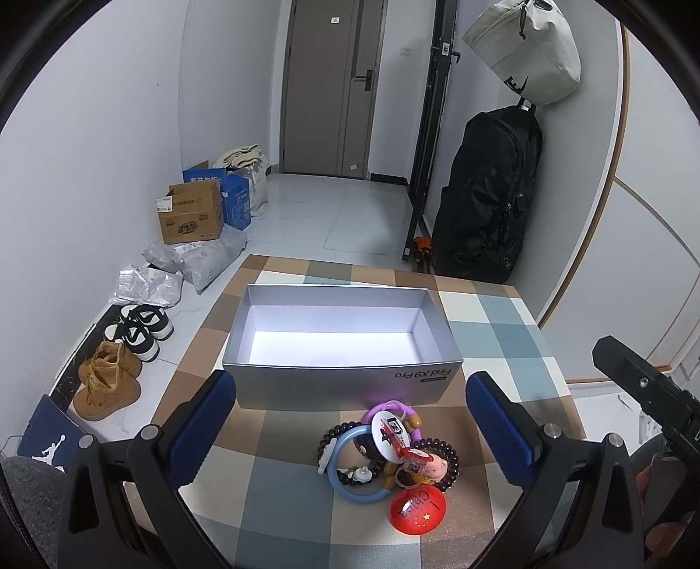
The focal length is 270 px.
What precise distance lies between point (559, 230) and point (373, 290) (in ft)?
1.353

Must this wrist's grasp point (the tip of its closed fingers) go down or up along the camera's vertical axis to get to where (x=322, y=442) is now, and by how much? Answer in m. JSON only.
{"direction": "down", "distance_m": 0.074}

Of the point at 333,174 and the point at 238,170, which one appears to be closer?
the point at 238,170

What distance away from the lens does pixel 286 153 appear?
224.4 centimetres

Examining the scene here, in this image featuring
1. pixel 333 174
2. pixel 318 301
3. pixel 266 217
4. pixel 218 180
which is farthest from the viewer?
pixel 333 174

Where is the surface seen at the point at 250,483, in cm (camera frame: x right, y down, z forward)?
(-7.4, 13.7, 15.6)

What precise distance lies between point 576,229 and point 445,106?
120.9 centimetres

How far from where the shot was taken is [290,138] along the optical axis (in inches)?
84.84

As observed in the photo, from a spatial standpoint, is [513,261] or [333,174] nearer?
[513,261]

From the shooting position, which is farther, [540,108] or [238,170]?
[238,170]

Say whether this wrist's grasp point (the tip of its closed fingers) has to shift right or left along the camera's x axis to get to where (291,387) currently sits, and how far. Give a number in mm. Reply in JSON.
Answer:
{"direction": "left", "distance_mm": 42}

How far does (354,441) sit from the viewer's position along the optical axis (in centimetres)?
19.5

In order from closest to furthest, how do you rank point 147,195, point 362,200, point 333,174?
point 147,195 → point 362,200 → point 333,174

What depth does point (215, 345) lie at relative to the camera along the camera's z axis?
255 mm

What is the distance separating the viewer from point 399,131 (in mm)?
2045

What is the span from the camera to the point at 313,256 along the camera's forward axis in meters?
1.213

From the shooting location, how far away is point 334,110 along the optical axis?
6.457ft

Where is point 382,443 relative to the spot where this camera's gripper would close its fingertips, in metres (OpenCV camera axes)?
(0.023, 0.065, 0.036)

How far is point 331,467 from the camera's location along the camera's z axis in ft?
0.529

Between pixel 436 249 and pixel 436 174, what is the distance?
2.793ft

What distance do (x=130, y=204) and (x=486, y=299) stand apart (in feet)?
3.841

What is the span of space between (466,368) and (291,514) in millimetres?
221

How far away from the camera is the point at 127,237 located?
2.493 ft

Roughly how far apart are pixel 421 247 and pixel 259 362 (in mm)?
1107

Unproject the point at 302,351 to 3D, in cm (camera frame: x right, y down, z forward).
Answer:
(-4.7, 5.3, 26.4)

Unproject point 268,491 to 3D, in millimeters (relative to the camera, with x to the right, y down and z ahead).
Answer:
(-59, 141, 154)

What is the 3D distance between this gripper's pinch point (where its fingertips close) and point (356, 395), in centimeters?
8.3
